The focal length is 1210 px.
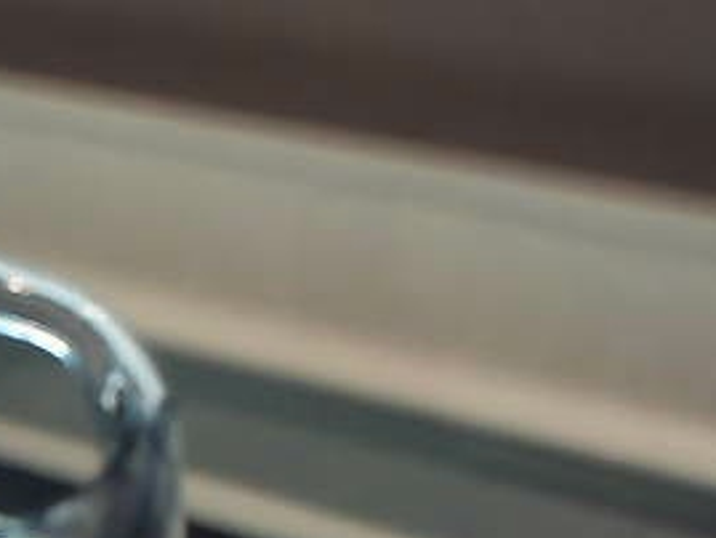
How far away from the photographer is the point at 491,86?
318mm

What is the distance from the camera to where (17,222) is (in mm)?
358

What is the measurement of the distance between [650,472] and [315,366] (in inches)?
3.49

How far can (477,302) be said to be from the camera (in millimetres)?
316

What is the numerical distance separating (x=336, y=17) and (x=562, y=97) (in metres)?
0.063

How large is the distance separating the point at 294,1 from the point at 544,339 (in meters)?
0.111

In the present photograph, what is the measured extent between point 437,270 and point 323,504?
6.6cm

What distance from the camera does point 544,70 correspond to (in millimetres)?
309

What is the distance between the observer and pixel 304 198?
31.8 centimetres

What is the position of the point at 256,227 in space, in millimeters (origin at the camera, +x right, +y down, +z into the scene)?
(-28, -11, 328)

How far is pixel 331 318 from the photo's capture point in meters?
0.335

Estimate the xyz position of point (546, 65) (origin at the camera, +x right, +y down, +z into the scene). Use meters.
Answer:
(0.048, -0.052, 0.308)

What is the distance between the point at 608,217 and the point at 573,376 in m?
0.047

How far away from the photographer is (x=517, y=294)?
1.021ft

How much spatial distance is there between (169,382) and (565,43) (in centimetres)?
13.6

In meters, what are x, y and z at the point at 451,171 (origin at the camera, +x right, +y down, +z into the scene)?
(0.023, -0.024, 0.301)

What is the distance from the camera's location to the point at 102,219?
34.6 centimetres

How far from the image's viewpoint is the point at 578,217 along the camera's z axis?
0.295 m
